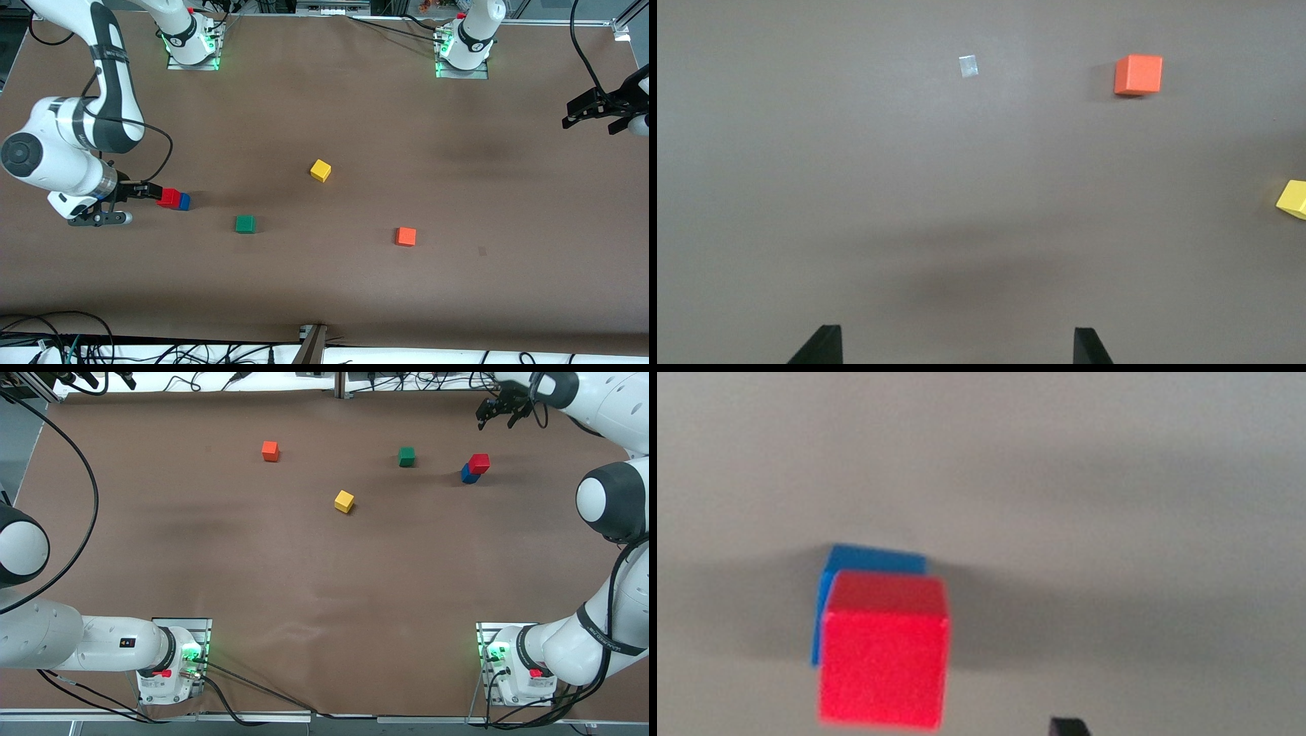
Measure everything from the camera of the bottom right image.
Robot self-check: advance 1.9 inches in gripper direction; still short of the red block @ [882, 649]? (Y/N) Y
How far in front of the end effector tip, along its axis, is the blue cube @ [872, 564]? about 7.3 inches
